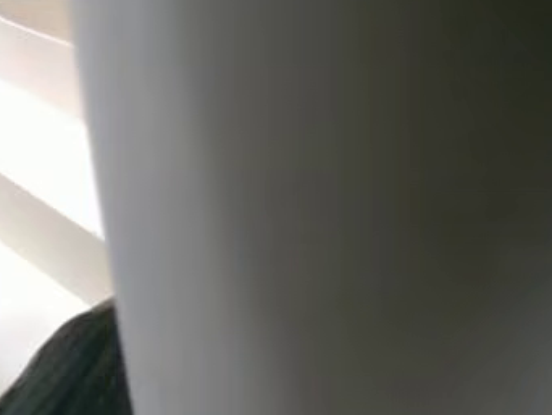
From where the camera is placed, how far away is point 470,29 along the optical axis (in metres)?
0.045

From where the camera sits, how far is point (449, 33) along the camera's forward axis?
0.147 ft

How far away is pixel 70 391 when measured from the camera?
0.218 ft

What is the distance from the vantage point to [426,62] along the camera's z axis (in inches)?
1.80
